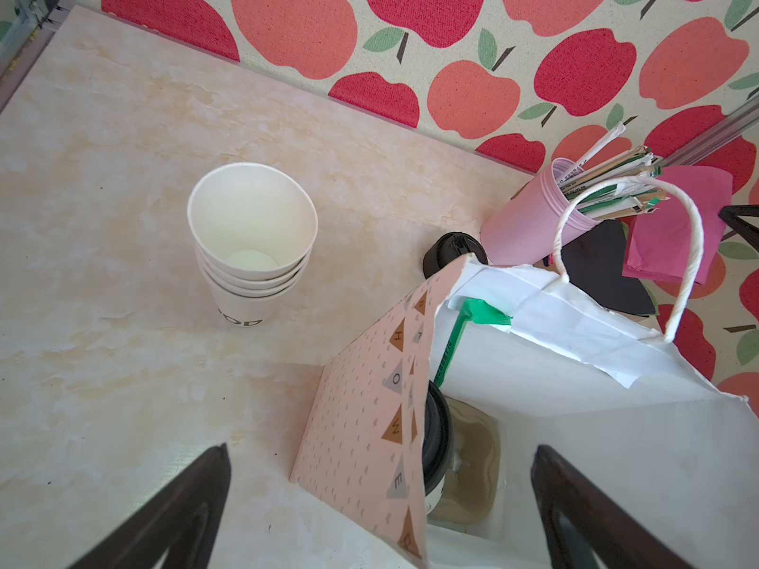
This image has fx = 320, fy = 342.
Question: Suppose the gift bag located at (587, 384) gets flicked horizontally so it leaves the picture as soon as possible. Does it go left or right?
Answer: right

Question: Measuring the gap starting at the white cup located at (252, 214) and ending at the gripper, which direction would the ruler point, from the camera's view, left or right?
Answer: right

